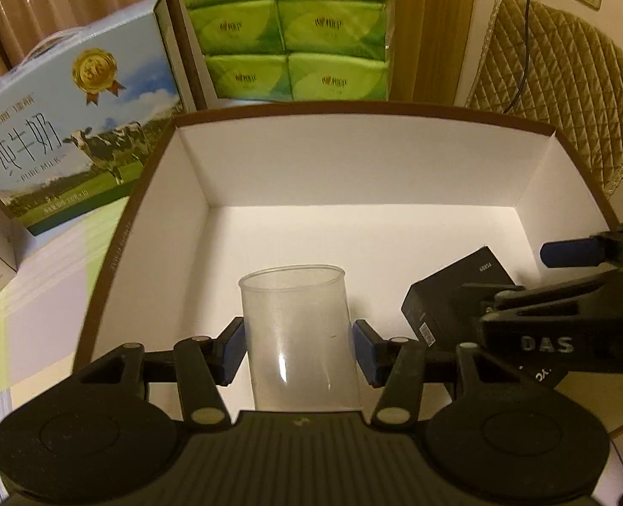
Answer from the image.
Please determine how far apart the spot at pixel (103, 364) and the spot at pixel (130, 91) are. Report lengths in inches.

Approx. 10.8 inches.

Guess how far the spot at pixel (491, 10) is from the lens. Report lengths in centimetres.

Approx. 49.1 centimetres.

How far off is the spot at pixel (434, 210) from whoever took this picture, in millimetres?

Approx. 304 millimetres.

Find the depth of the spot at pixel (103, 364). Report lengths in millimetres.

Approx. 76 millimetres.

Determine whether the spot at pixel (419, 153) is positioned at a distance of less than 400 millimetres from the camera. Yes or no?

Yes.

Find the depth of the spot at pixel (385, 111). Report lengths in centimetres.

Approx. 22.1 centimetres.

